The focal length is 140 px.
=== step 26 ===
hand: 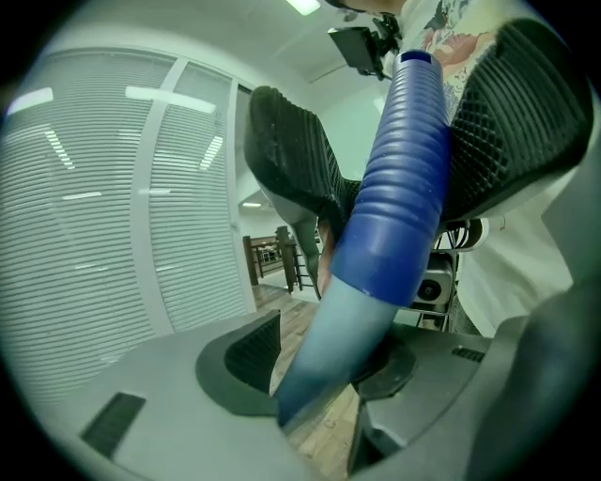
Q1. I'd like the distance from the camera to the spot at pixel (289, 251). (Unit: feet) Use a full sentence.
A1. In camera coordinates, the spot at pixel (289, 251) has a depth of 9.1 ft.

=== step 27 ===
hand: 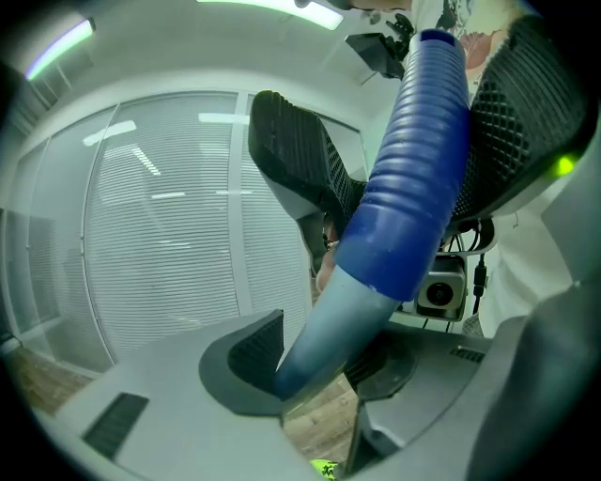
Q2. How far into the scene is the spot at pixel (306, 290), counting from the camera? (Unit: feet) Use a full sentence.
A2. From the viewpoint of this photo, the spot at pixel (306, 290) is 3.7 ft away.

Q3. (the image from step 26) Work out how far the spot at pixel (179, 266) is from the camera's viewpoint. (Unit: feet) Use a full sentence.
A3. Seen from the camera, the spot at pixel (179, 266) lies at a depth of 1.8 ft.

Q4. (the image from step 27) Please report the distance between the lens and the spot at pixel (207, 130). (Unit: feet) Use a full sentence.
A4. The spot at pixel (207, 130) sits 2.7 ft from the camera.

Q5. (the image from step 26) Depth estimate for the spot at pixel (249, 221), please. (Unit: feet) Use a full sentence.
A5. The spot at pixel (249, 221) has a depth from the camera of 14.8 ft.

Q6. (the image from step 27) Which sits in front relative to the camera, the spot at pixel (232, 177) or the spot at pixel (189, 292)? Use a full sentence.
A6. Looking at the spot at pixel (232, 177) and the spot at pixel (189, 292), the camera sits closer to the spot at pixel (189, 292).

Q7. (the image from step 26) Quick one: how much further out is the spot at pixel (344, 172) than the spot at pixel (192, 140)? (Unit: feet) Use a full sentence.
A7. The front-to-back separation from the spot at pixel (192, 140) back to the spot at pixel (344, 172) is 2.6 ft.

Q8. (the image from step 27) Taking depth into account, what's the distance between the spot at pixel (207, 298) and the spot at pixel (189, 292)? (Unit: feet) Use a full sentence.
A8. The spot at pixel (189, 292) lies at a distance from the spot at pixel (207, 298) of about 0.4 ft.

